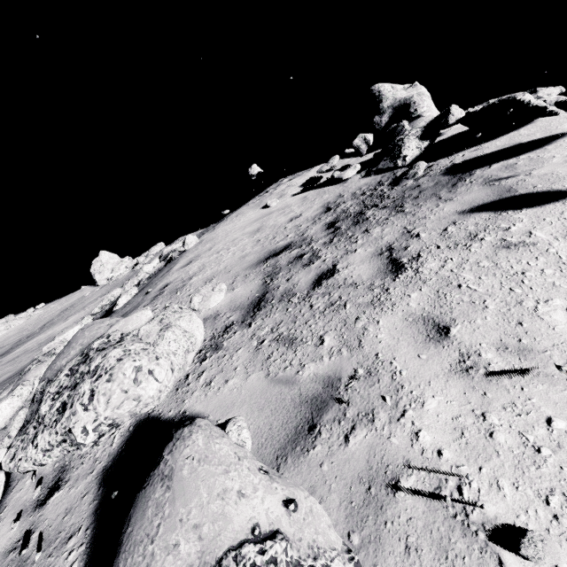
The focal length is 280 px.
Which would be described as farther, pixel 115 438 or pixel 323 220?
pixel 323 220

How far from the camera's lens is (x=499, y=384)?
1.92 m

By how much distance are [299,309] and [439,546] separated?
2.70 meters

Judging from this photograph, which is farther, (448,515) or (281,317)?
(281,317)

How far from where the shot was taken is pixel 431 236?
4004 mm

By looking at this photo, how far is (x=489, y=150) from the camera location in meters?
6.27

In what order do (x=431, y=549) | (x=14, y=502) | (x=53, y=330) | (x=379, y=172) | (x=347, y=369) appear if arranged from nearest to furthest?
(x=431, y=549), (x=347, y=369), (x=14, y=502), (x=379, y=172), (x=53, y=330)

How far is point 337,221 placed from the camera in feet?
20.9

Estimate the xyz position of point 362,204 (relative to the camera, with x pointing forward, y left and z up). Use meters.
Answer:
(6.67, -1.87, 1.87)

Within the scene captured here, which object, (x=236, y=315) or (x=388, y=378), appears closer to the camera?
(x=388, y=378)

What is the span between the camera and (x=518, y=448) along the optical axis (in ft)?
5.09

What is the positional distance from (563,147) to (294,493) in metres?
6.67

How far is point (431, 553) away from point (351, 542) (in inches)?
15.2

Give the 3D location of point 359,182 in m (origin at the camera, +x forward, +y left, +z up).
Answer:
(8.64, -2.31, 3.09)

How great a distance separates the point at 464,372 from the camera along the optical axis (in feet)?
6.73

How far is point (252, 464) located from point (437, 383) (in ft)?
4.59

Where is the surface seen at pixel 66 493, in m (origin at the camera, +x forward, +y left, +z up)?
(2.81, 2.15, -2.08)

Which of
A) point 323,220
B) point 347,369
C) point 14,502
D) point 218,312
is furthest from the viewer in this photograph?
point 323,220

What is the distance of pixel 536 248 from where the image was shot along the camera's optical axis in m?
2.88

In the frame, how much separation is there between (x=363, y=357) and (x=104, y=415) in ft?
7.68

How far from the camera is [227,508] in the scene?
1.55 meters

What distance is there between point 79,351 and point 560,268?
531cm

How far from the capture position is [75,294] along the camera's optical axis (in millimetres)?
30781
